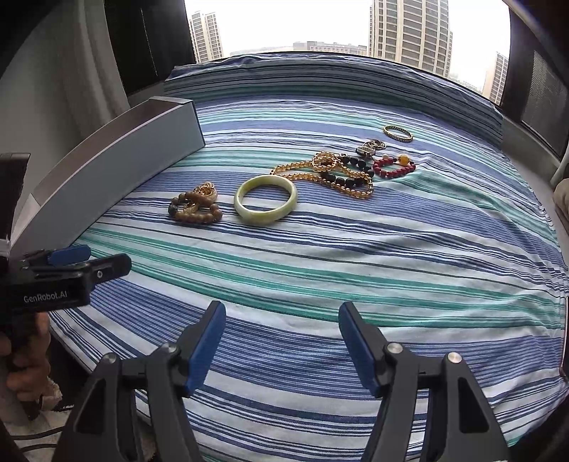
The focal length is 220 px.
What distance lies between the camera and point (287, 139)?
1.153 ft

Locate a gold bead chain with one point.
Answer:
(320, 171)

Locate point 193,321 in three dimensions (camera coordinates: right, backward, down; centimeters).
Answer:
(-8.0, -18.0, 6.9)

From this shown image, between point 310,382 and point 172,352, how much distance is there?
0.385 feet

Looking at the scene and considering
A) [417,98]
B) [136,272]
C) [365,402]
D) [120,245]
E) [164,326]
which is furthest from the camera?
[417,98]

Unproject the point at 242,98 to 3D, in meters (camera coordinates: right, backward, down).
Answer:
(-0.120, -0.547, -0.447)

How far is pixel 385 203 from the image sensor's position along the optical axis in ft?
0.808

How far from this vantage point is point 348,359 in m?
0.152

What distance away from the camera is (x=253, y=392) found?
0.142 metres

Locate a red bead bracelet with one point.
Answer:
(393,167)

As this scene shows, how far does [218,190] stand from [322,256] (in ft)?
0.553

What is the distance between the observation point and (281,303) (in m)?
0.185

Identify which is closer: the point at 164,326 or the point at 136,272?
the point at 164,326

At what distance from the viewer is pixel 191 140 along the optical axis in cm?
33.8

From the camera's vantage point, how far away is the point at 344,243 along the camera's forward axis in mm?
216

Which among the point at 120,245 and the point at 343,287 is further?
the point at 120,245

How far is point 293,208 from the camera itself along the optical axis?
0.819ft

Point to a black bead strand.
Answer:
(349, 183)

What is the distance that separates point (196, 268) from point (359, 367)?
7.17 inches

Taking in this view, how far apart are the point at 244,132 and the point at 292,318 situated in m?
0.364

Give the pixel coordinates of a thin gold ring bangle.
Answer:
[398,133]
